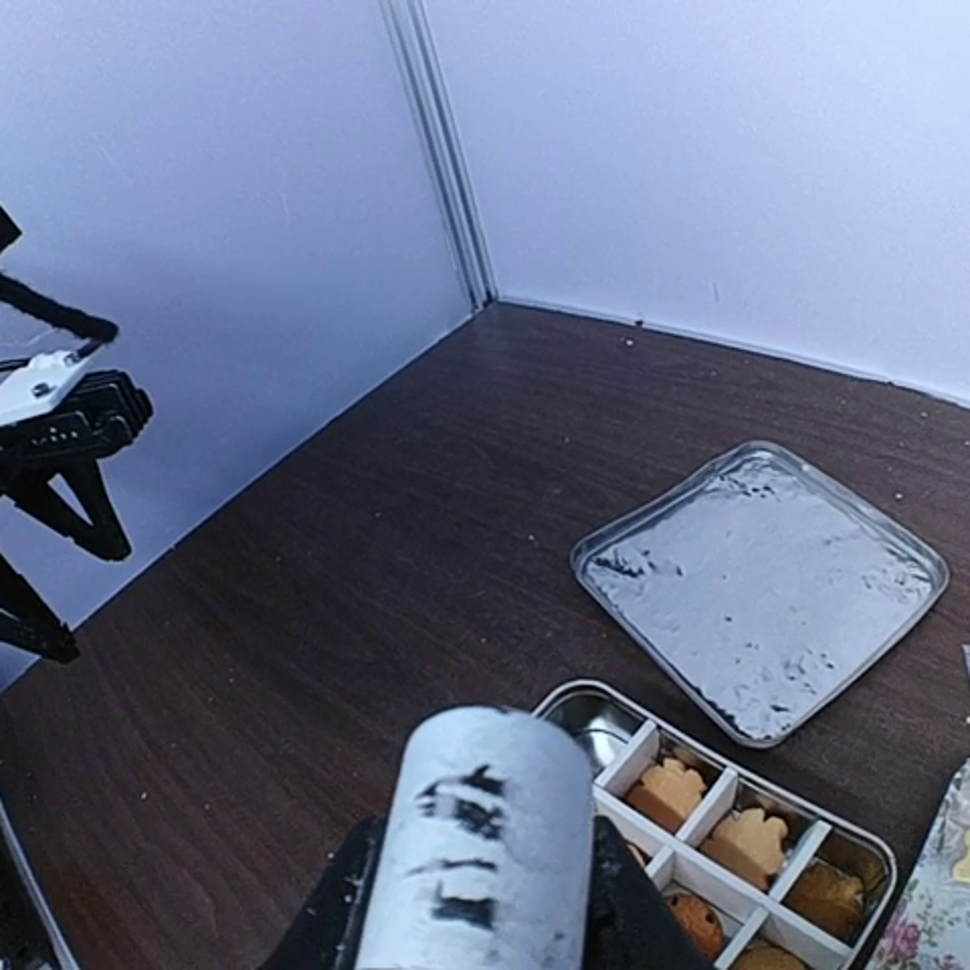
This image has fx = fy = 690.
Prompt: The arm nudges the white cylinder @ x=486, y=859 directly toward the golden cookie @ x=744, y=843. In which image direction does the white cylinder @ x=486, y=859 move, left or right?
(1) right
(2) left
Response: 1

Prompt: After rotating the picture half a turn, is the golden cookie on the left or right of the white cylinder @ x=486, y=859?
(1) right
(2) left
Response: 2

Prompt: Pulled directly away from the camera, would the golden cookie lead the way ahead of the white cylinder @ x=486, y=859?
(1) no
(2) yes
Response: 2

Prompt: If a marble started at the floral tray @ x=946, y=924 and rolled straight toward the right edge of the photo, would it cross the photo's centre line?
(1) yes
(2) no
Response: 2

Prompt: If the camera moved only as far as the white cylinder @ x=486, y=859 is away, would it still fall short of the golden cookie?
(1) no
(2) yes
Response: 2

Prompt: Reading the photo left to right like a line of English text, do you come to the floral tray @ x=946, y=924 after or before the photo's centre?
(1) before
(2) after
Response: 2

